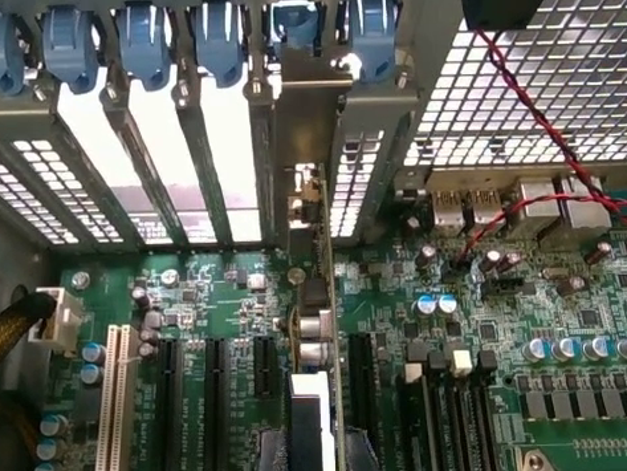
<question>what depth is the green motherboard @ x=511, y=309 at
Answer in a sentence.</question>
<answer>The depth is 0.240 metres.</answer>
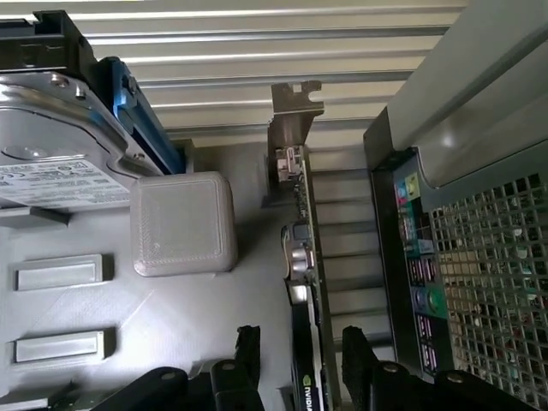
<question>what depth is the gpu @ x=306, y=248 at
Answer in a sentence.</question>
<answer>The depth is 0.160 metres.</answer>
